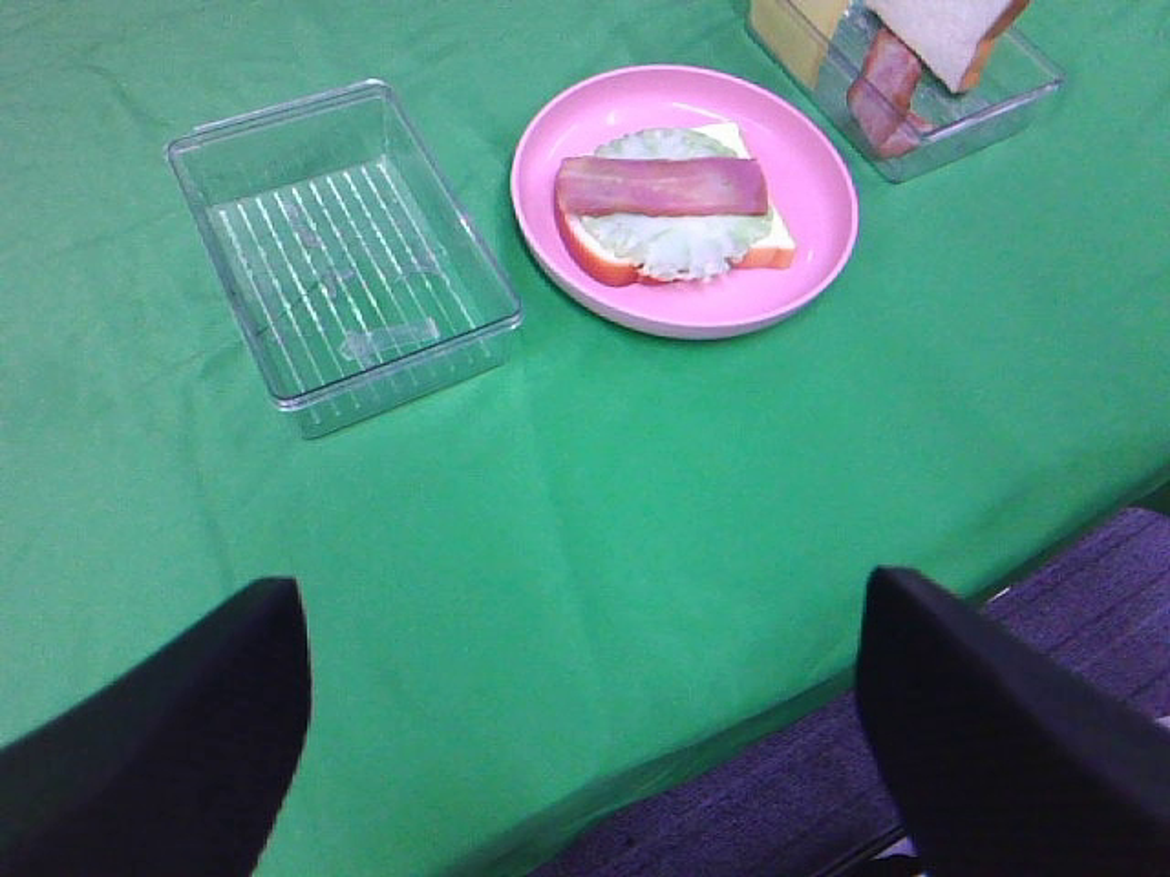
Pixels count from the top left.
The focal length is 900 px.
Which object is smaller, the plate at (618, 101) or the sandwich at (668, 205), in terms of real physical size?
Answer: the sandwich
Should the bread slice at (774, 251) be slid right or left to be centred horizontally, assuming the camera doesn't move?
Answer: left
On the screen, which way vertically is the plate at (618, 101) from the bread slice? Up or down?
Answer: up
